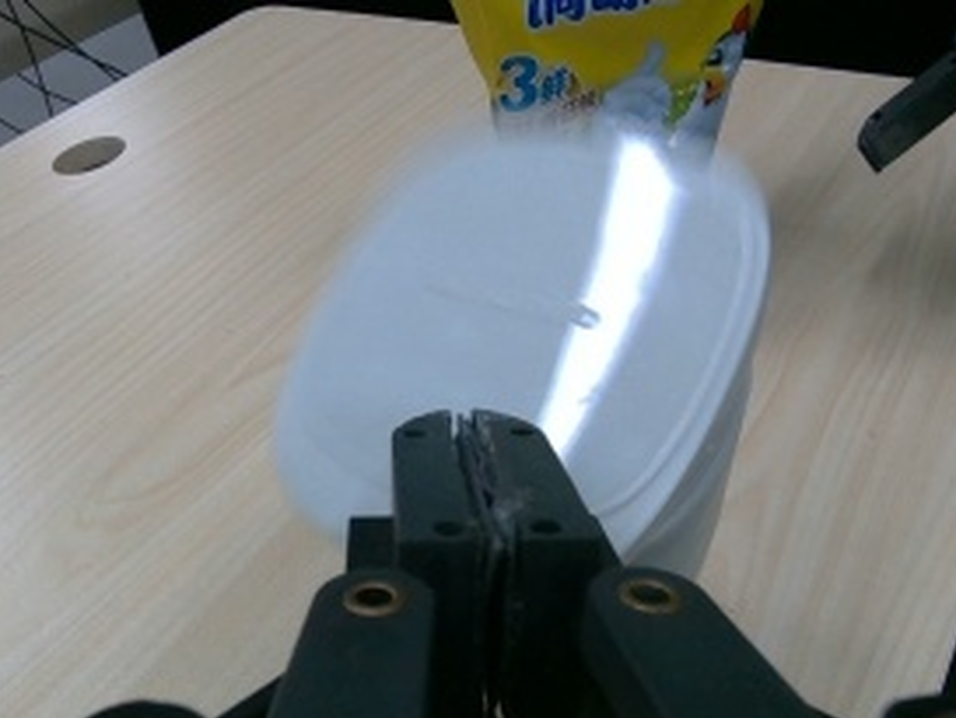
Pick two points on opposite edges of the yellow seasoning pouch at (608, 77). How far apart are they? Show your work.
True span ≈ 9.2 cm
Opposite edges: (485, 77), (730, 77)
Span in the image = 730 - 485 = 245 px
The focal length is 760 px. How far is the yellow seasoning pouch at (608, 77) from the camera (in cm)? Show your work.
Depth = focal length · true span / span in the image = 760 · 9.2 / 245 = 28.5 cm
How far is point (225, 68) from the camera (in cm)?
57.6
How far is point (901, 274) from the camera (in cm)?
30.9
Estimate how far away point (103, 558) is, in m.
0.27
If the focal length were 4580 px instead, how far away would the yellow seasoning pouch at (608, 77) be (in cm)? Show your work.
Depth = focal length · true span / span in the image = 4580 · 9.2 / 245 = 172.0 cm
